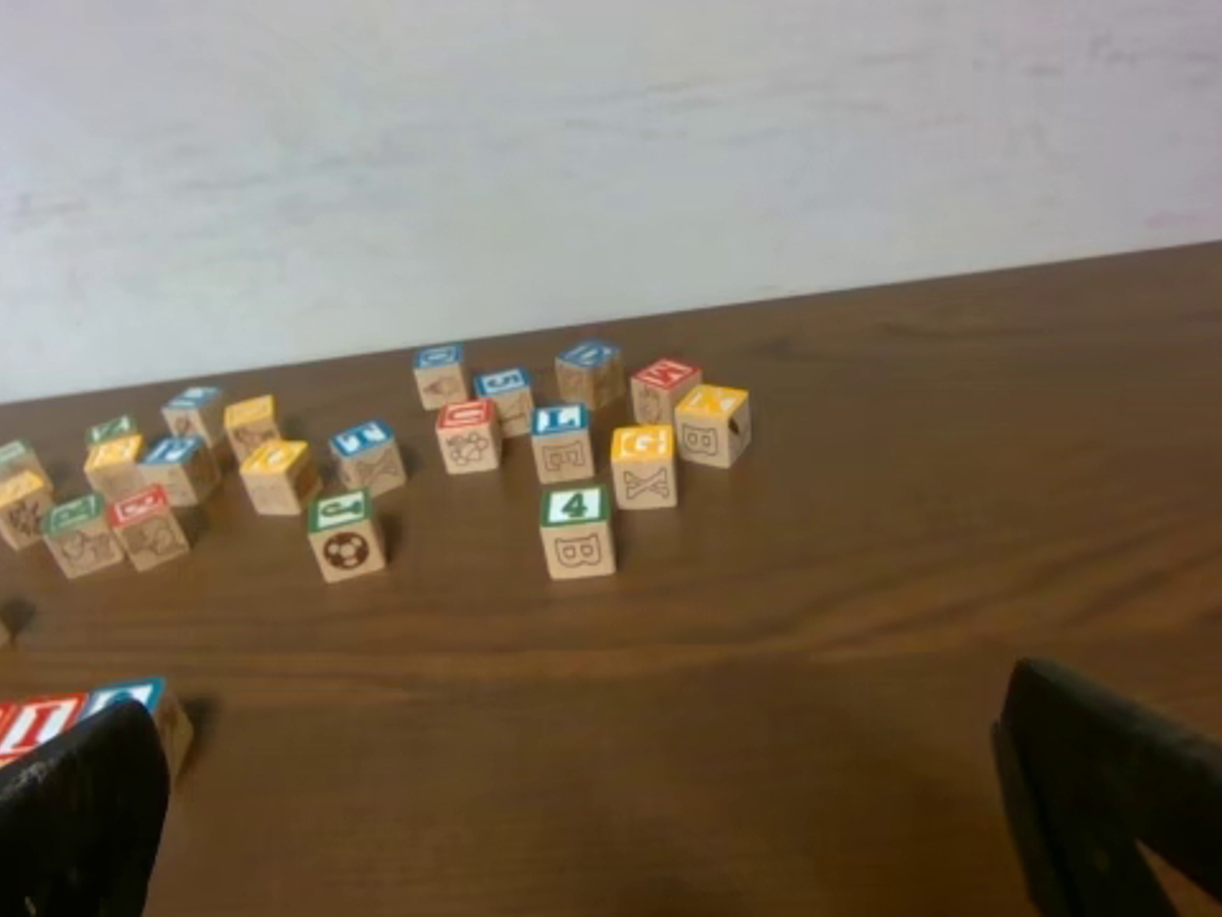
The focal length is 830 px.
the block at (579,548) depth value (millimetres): 369
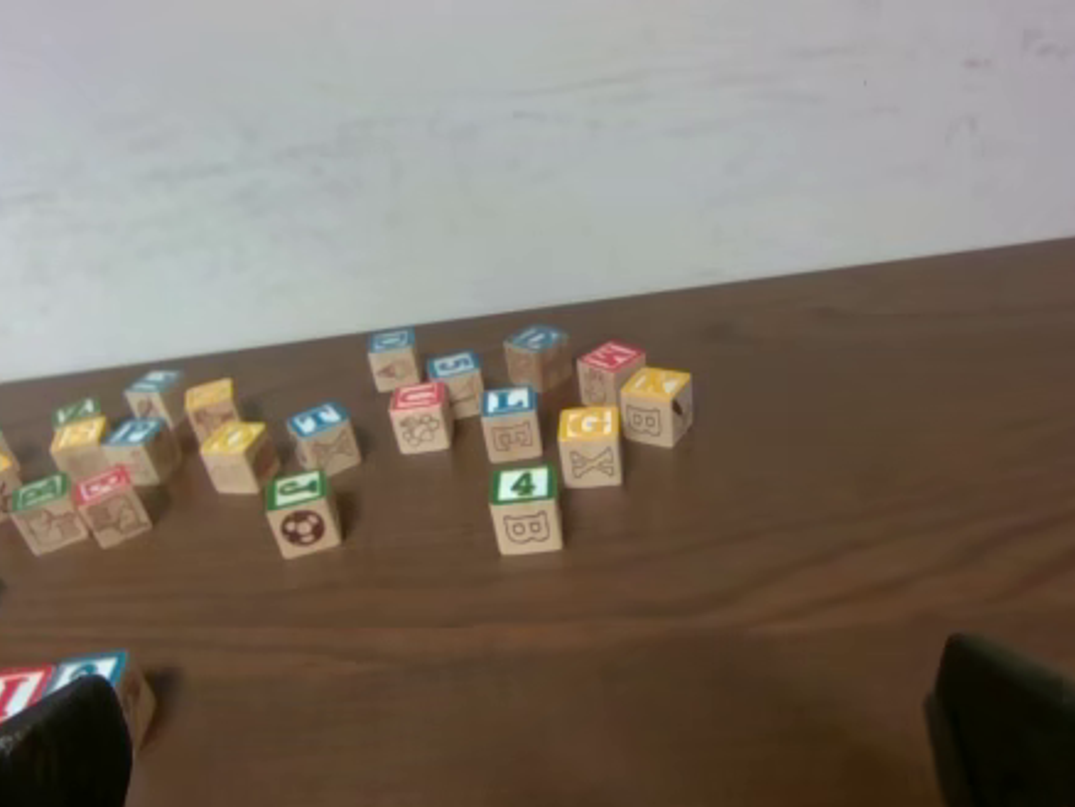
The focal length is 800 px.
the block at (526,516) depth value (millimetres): 366
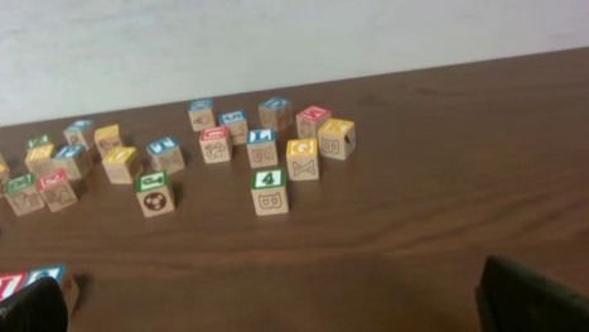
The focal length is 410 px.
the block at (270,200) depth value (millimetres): 369
